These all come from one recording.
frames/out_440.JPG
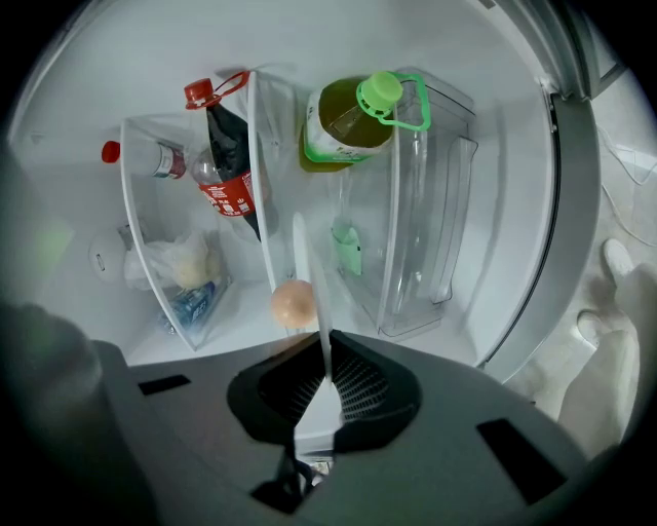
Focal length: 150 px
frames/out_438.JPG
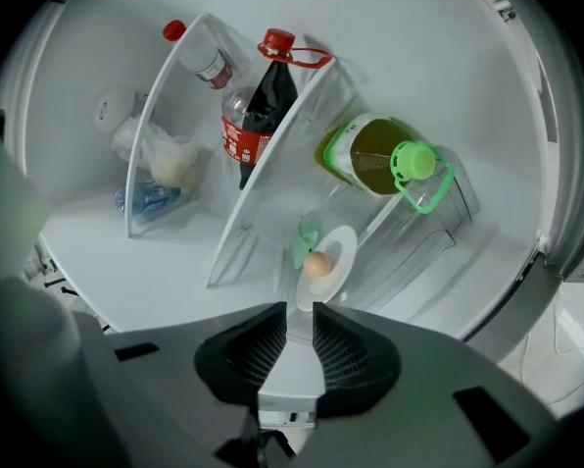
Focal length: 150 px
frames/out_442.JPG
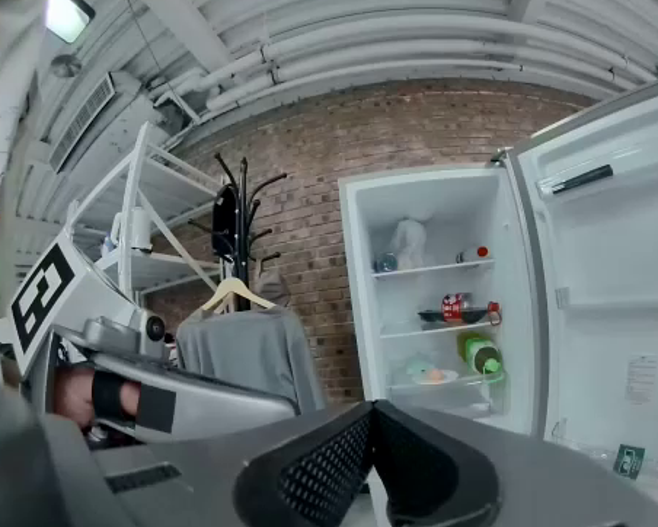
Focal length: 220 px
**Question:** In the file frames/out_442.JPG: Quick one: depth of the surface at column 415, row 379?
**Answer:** 24.2in

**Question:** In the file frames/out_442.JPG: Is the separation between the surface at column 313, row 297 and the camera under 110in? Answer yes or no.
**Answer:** Yes

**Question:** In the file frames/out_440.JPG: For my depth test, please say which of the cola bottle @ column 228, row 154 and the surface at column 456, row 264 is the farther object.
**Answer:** The surface at column 456, row 264

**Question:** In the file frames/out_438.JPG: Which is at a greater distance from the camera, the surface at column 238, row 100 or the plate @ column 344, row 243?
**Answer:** The plate @ column 344, row 243

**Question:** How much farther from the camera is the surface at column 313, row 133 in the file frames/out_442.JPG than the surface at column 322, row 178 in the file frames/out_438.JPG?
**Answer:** 36.6in

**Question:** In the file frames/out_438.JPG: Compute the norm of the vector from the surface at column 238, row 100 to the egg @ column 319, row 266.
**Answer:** 9.8in

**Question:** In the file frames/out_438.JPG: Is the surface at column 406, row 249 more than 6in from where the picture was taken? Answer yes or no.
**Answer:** Yes

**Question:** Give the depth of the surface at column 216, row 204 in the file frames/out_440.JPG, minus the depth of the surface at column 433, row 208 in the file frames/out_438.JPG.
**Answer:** 3.2in

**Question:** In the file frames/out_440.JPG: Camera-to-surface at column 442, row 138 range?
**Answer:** 5.9in

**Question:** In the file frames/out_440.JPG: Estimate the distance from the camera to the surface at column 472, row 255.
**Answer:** 8.2in

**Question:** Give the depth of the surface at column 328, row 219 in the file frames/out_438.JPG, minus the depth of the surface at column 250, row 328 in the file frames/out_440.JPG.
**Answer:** 2.8in

